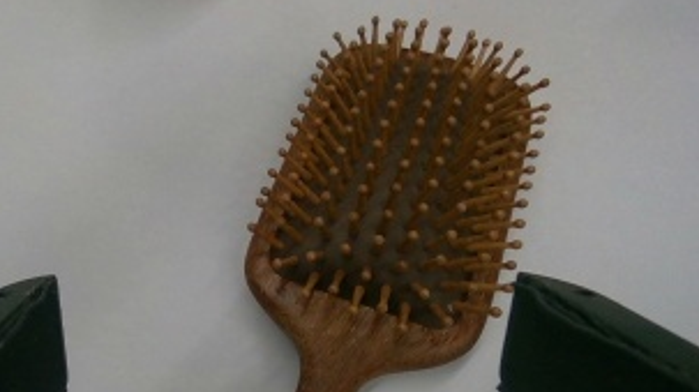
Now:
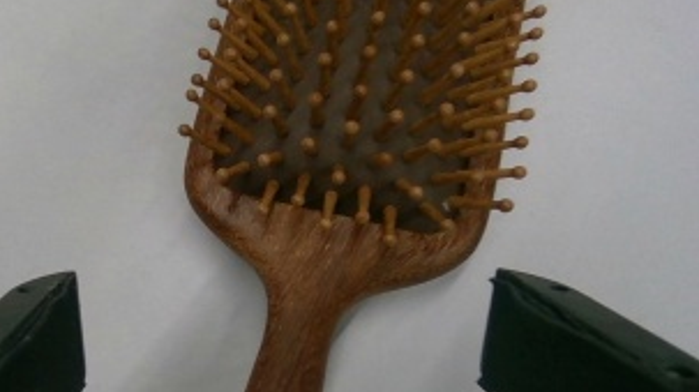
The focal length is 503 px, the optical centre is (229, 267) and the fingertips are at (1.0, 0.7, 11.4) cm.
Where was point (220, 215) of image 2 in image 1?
[270, 295]
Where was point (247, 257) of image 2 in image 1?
[288, 330]
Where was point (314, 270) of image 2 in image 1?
[341, 347]
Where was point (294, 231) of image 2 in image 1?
[327, 314]
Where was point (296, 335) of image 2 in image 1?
out of view
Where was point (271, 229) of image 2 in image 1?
[309, 310]
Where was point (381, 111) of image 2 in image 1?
[403, 230]
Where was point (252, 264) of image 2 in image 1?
[291, 336]
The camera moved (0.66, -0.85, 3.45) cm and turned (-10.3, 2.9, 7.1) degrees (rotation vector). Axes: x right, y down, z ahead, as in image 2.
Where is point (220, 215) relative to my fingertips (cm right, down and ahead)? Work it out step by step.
Match in image 1: (270, 295)
Lens distortion: small
Corrected for the turn = (270, 295) rotated by (10.3, -2.9, -7.1) degrees = (242, 201)
Disparity in x = 242 - 220 = 22 px
Pixels from centre = 242 - 229 = 13 px
Depth = (focal length * move right - pixels from centre * move ahead) / disparity = (503 * 0.66 - 13 * 3.45) / 22 = (331.98 - 44.85) / 22 = 287.13 / 22 = 13.1 cm
Right of the camera = (x - centre x) * depth / focal length = (220 - 229) * 13.1 / 503 = -0.2 cm
Down from the camera = (y - centre y) * depth / focal length = (215 - 267) * 13.1 / 503 = -1.4 cm
Offset = (right, down, depth) - fingertips = (-0.2, -1.4, 13.1) - (1.0, 0.7, 11.4) = (-1.2, -2.1, 1.7) cm
Would closing now pinch that exact spot? no
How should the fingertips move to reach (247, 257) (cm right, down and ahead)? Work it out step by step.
Match in image 1: (288, 330)
Lens distortion: small
Corrected for the turn = (288, 330) rotated by (10.3, -2.9, -7.1) degrees = (264, 233)
Disparity in y = 233 - 257 = -24 px
Pixels from centre = 233 - 267 = -34 px
Depth = (focal length * move down - pixels from centre * move ahead) / disparity = (503 * (-0.85) - (-34) * 3.45) / (-24) = (-427.55 - (-117.3)) / (-24) = -310.25 / (-24) = 12.9 cm
Right of the camera = (x - centre x) * depth / focal length = (247 - 229) * 12.9 / 503 = 0.5 cm
Down from the camera = (y - centre y) * depth / focal length = (257 - 267) * 12.9 / 503 = -0.3 cm
Offset = (right, down, depth) - fingertips = (0.5, -0.3, 12.9) - (1.0, 0.7, 11.4) = (-0.5, -1.0, 1.5) cm
Would closing now pinch that exact spot? no
